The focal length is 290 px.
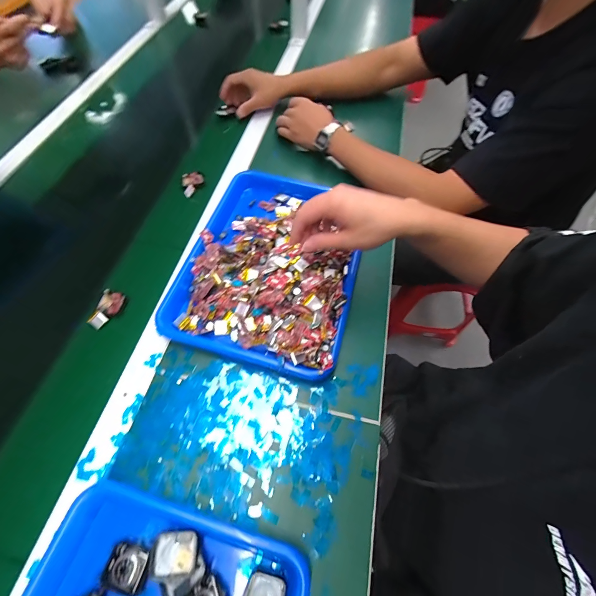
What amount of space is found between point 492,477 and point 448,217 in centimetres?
27.2

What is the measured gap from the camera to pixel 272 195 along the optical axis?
0.538 metres

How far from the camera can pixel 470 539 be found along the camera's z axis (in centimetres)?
28.6

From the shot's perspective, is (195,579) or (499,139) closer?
(195,579)

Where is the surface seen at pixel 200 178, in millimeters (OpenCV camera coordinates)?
(-185, -226, 555)

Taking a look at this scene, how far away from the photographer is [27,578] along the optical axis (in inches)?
11.41

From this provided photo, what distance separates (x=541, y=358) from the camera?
0.272 meters

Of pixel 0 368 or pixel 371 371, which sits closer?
pixel 371 371

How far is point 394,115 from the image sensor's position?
29.85 inches

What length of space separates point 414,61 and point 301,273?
58.1cm

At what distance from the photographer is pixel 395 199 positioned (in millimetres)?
337

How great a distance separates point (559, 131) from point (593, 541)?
1.521ft

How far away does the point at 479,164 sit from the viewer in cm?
45.7

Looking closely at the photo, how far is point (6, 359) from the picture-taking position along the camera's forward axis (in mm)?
769

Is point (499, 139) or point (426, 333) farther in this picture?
point (426, 333)

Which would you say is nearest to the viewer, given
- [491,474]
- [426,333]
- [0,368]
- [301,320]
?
[491,474]

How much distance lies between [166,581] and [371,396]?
0.918 feet

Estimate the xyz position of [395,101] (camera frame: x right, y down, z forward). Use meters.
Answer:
(0.240, -0.485, 0.725)

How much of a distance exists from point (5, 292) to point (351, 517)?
933mm

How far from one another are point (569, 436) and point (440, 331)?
870 mm

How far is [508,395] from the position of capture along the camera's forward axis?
0.946 feet

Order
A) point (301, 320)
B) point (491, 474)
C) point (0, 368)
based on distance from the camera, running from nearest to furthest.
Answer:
1. point (491, 474)
2. point (301, 320)
3. point (0, 368)

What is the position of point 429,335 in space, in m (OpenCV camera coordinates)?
(0.471, 0.133, 1.051)
